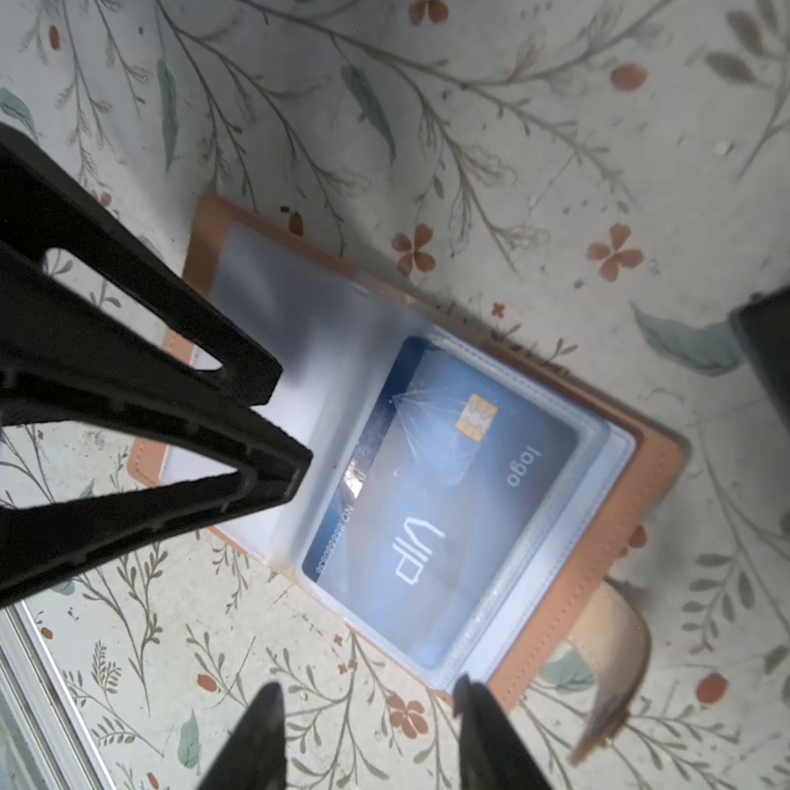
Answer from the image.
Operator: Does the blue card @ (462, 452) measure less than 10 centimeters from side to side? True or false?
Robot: true
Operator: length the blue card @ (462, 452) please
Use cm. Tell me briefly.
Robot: At its longest, the blue card @ (462, 452) measures roughly 8.5 centimeters.
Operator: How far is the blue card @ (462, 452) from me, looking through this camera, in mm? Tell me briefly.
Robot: The z-distance from the camera to the blue card @ (462, 452) is 142 millimeters.
